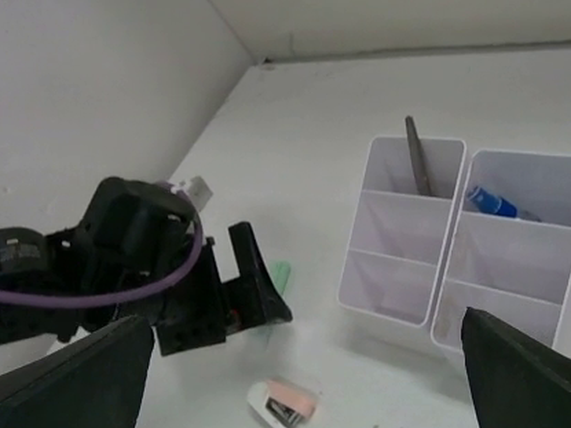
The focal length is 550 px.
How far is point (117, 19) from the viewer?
0.868 metres

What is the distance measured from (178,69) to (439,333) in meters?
0.695

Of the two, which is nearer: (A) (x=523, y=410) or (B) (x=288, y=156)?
(A) (x=523, y=410)

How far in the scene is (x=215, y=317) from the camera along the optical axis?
0.495 m

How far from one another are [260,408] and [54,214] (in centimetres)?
48.1

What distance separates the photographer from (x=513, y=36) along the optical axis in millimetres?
693

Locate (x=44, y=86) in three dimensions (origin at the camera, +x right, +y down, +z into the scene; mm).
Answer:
(-338, -179, 803)

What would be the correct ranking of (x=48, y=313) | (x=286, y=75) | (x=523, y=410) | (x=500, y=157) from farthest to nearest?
(x=286, y=75), (x=500, y=157), (x=48, y=313), (x=523, y=410)

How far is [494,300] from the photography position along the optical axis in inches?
15.79

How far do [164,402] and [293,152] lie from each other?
14.80 inches

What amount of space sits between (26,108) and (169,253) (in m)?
0.485

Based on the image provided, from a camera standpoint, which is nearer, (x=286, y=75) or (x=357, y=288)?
(x=357, y=288)

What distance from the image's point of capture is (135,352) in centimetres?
13.8

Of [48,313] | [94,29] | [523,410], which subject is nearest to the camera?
[523,410]

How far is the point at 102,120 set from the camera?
2.841 ft

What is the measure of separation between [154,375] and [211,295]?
22.0 centimetres

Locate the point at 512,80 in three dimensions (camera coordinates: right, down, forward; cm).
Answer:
(27.2, -16.0, 64.5)

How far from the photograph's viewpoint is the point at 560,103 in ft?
1.917

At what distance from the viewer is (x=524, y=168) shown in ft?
1.345

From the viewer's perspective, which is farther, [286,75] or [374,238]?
[286,75]

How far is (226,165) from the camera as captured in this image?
0.850 metres

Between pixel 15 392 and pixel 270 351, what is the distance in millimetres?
507

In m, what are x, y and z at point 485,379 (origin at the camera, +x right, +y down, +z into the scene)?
(0.047, 0.039, 0.123)
